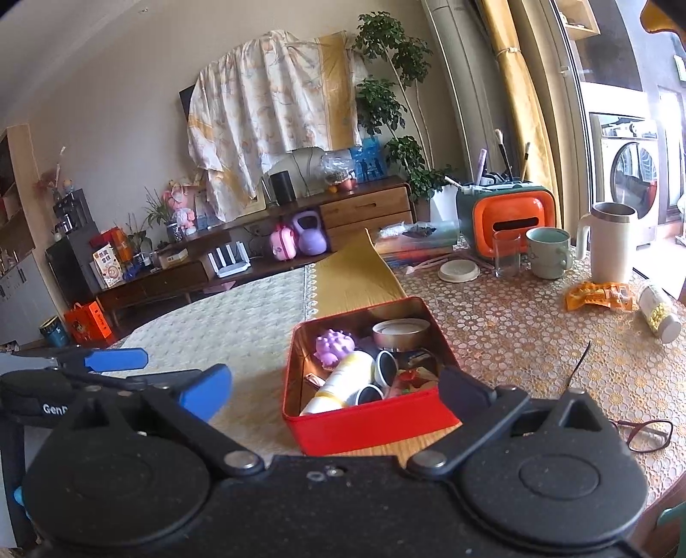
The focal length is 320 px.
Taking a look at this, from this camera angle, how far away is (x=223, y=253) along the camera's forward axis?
2071 millimetres

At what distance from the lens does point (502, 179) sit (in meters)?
0.57

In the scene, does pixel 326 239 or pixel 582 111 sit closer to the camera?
pixel 582 111

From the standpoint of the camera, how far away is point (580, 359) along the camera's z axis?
292mm

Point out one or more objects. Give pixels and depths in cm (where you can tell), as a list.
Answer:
- orange snack packet (600,296): 36.3 cm
- pill bottle (657,310)

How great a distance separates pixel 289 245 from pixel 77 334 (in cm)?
213.8

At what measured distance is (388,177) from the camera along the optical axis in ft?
6.39

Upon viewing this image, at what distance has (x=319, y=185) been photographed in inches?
80.44

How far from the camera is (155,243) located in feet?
7.33

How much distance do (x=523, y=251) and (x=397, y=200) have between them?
1274 millimetres

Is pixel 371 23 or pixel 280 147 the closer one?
pixel 371 23

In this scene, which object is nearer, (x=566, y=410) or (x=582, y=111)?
(x=566, y=410)

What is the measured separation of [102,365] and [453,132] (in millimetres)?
1977

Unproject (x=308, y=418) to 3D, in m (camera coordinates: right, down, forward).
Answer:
(-0.027, 0.115, 0.280)

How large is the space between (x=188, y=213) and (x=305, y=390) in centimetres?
210.0

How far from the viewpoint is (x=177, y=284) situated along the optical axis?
2.04 meters

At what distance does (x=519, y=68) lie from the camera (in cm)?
107.6

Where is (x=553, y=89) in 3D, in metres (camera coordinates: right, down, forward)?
(1.052, -0.992, 1.047)
